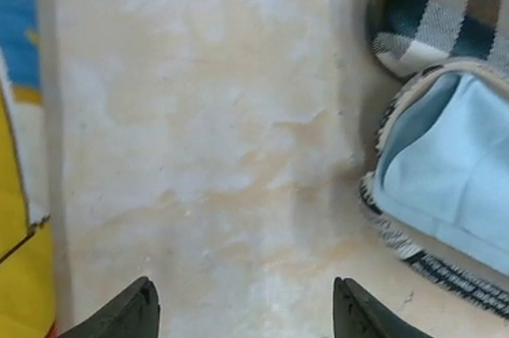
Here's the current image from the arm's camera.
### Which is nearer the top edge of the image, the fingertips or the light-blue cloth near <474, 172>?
The light-blue cloth near <474, 172>.

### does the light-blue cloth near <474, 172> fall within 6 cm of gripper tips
No.

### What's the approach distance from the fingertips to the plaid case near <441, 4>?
12.9 cm.

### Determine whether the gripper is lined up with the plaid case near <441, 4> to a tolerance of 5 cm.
No.

